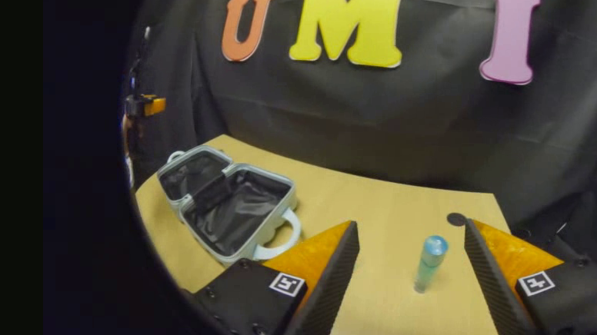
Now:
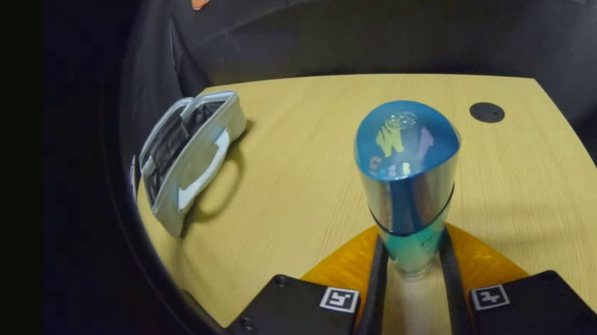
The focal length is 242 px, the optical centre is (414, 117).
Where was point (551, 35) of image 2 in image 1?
[510, 165]
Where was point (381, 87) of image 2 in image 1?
[392, 193]
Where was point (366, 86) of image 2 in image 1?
[382, 191]
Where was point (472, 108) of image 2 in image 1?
[448, 216]
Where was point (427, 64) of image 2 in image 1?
[422, 179]
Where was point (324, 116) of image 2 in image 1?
[356, 210]
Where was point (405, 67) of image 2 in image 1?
[407, 178]
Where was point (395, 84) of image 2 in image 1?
[401, 192]
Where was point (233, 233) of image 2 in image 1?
hidden
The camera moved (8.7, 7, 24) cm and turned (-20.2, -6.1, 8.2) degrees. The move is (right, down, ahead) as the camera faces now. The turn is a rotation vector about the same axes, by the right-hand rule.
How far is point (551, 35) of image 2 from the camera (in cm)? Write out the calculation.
In image 1: (510, 165)
Lens distortion: too large to triangulate
Depth ≈ 40.3 cm
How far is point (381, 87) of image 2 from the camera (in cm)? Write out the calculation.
In image 1: (392, 193)
Lens distortion: too large to triangulate
Depth ≈ 44.3 cm
